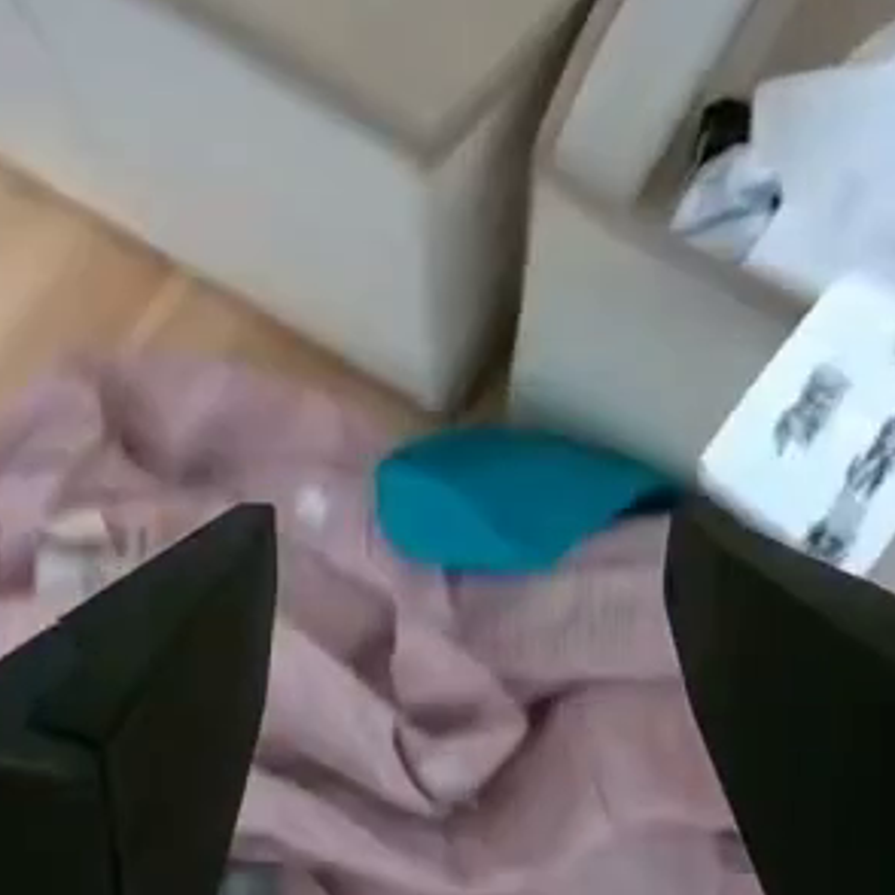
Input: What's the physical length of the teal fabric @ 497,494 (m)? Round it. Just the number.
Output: 0.08
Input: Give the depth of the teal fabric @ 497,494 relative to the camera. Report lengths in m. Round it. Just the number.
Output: 0.29
